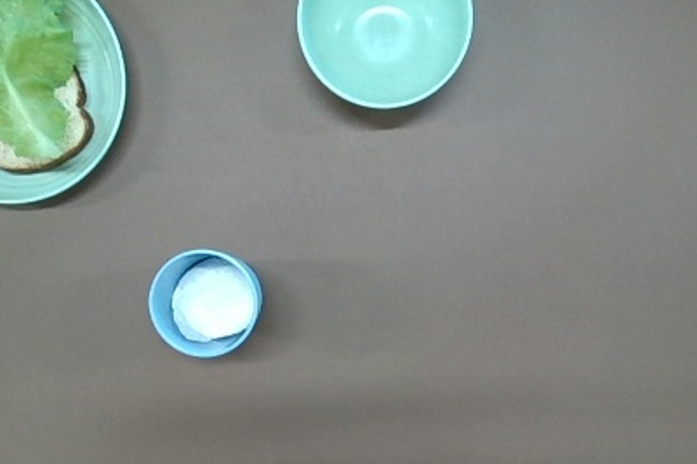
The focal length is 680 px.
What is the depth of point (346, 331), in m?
0.59
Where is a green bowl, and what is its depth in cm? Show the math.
Location: (383, 9)
Edges: (298, 18), (471, 18)
Size in pixels = 471 - 298 = 173 px
Real size ≈ 13.7 cm
Depth = focal length · real size / size in pixels = 680 · 13.7 / 173 = 53.8 cm
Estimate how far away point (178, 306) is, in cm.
58.3
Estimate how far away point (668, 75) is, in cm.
57.0
